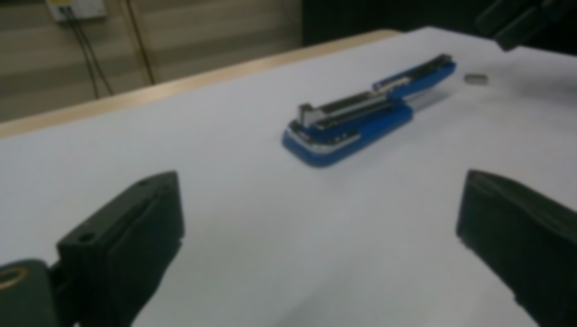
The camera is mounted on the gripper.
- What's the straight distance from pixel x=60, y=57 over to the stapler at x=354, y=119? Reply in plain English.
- The distance separating pixel x=60, y=57 and the stapler at x=354, y=119 is roughly 50.7 inches.
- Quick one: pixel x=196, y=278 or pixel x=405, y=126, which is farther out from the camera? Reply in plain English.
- Looking at pixel x=405, y=126 and pixel x=196, y=278, the one further back is pixel x=405, y=126.
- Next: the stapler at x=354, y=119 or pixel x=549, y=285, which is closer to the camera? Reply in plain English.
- Looking at the stapler at x=354, y=119 and pixel x=549, y=285, the camera sits closer to pixel x=549, y=285.
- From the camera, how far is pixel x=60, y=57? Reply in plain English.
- Seen from the camera, pixel x=60, y=57 lies at a depth of 43.2 inches.
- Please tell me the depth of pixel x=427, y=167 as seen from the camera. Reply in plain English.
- Pixel x=427, y=167 is at a depth of 9.4 inches.
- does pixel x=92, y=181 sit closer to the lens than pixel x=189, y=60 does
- Yes.
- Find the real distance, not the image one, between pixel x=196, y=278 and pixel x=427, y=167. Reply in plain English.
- Measured in 3D, the distance from pixel x=196, y=278 to pixel x=427, y=167 is 7.5 inches.
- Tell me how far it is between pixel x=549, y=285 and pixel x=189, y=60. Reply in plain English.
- Taking depth into account, pixel x=549, y=285 and pixel x=189, y=60 are 61.5 inches apart.
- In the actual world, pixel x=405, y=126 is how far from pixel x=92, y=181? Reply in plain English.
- As the crow flies, pixel x=405, y=126 to pixel x=92, y=181 is 11.1 inches.
